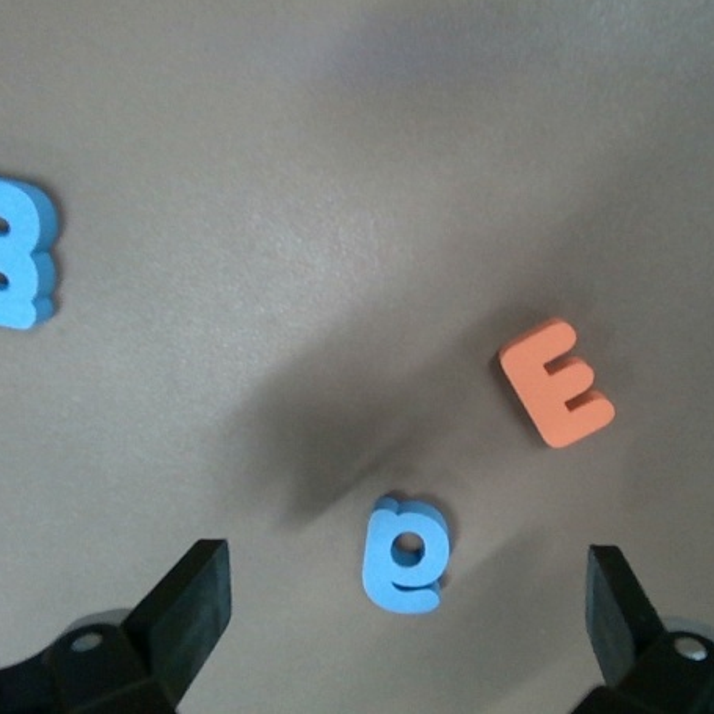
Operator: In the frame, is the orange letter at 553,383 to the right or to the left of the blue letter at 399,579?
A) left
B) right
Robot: B
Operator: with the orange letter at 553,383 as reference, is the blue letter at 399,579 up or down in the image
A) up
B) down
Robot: B
